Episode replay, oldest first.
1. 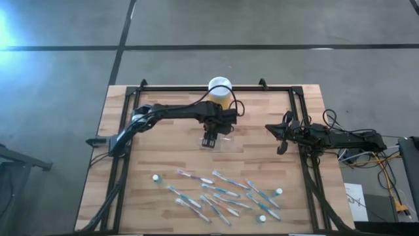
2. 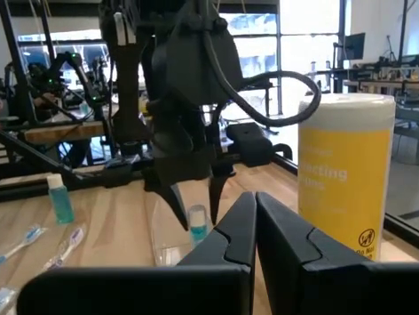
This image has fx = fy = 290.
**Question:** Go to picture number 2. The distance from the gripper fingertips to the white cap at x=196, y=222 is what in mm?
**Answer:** 252 mm

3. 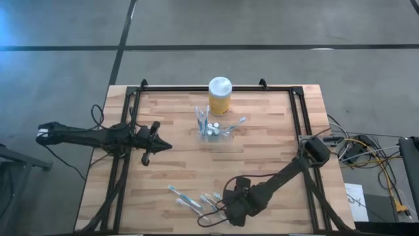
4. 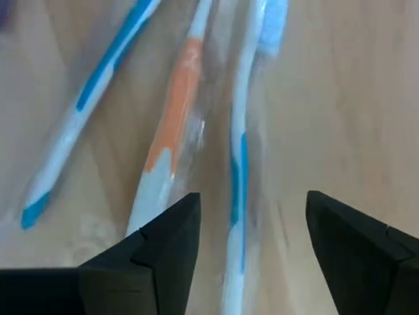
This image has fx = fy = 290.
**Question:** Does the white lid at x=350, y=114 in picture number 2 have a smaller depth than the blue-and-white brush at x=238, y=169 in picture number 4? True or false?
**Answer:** False

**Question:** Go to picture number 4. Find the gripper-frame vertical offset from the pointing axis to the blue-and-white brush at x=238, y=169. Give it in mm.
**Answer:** Up: 6 mm

